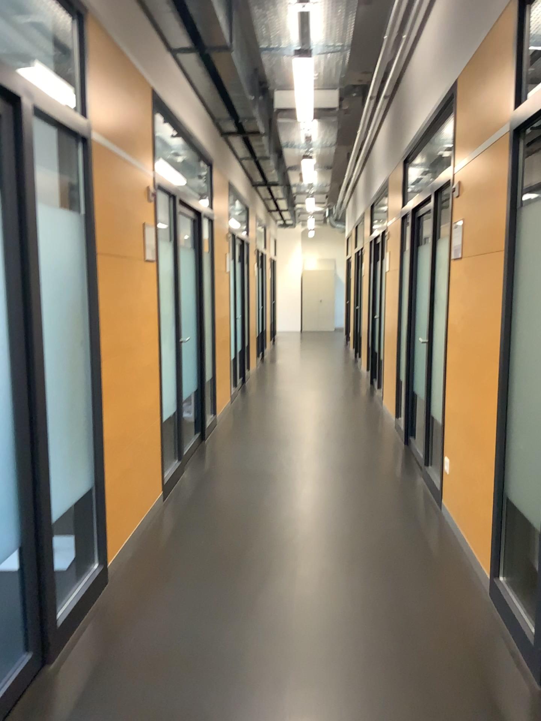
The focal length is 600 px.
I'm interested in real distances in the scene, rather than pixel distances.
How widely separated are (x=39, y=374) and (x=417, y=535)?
7.58ft

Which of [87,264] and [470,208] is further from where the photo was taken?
[470,208]

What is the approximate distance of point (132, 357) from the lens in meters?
3.38

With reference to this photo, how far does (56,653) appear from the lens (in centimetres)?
229

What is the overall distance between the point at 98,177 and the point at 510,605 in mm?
2609

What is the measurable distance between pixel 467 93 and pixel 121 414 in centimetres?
247

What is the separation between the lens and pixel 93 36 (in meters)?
2.66

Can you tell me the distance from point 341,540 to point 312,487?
0.90 metres

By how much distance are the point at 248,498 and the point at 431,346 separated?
1.61 m

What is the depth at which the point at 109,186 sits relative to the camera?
2943 millimetres

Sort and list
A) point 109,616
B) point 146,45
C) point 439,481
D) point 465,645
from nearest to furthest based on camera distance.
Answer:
point 465,645 < point 109,616 < point 146,45 < point 439,481

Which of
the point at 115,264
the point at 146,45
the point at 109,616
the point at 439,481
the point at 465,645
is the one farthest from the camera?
the point at 439,481

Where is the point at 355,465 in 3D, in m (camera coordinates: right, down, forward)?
(0.66, 0.84, 4.78)

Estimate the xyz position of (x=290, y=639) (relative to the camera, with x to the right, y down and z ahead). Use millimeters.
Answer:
(75, 1136, 2432)

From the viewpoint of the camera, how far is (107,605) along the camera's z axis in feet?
8.91

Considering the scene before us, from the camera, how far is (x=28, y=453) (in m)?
2.14

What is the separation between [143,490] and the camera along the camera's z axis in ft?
12.0

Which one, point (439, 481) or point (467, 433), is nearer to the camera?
point (467, 433)

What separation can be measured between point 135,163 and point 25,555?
217cm

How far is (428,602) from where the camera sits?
8.86 feet

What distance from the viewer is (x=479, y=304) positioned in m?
2.88

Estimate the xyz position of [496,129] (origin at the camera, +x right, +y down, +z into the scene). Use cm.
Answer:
(98, -100, 264)
